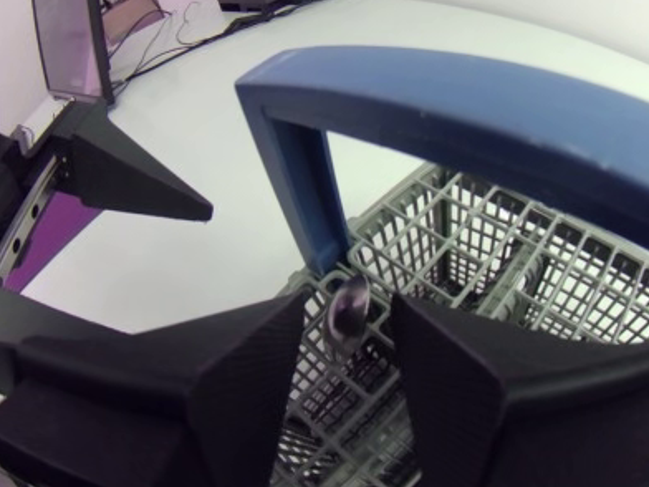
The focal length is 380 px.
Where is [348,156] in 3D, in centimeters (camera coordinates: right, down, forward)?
(2.3, -8.6, 36.5)

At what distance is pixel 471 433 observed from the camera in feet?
0.16

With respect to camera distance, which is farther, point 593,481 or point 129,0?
point 129,0

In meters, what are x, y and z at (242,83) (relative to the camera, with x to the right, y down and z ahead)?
(-0.019, -0.035, 0.076)

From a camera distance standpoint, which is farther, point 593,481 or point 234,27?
point 234,27

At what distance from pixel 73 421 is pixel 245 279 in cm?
27.5

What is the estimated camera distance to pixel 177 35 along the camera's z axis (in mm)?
828

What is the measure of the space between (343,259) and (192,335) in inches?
3.54

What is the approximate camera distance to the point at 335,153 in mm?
372

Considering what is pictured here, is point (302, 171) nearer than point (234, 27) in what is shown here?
Yes

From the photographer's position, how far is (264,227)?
337 millimetres

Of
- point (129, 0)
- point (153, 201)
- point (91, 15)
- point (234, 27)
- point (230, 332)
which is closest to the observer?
point (230, 332)

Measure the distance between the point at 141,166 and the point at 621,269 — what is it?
0.670ft

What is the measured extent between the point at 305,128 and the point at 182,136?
44.3cm

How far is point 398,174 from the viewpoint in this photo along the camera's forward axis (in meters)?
0.33

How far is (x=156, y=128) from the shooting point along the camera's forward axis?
52.1 centimetres

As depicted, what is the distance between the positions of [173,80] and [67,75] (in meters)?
0.40

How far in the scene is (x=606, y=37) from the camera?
375 millimetres

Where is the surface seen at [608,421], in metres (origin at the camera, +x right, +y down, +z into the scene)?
(0.033, 0.023, 0.032)

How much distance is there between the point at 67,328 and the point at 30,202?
72 millimetres

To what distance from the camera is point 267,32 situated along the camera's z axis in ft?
2.11

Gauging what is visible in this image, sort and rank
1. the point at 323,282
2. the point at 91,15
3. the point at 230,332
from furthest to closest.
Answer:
the point at 91,15 > the point at 323,282 > the point at 230,332

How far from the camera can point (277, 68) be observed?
6.9 centimetres
